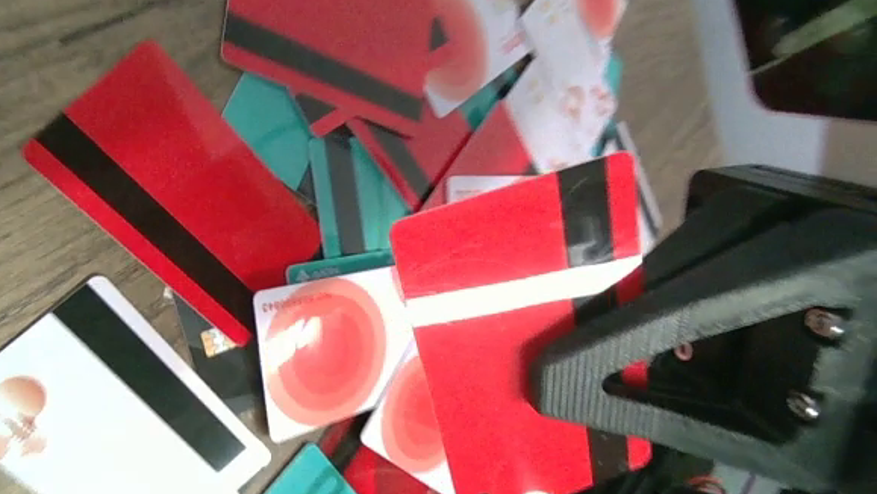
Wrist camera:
Pulling a string tight with the teal credit card at (359, 203) as the anchor and the red card at (141, 150) as the far end, which way does it stretch in the image, left or right?
[A] left
[B] right
-> A
Suppose each object is pasted where the other one was. Is the red card at (141, 150) now to the right or left of the teal credit card at (359, 203)?
[A] left
[B] right
-> B
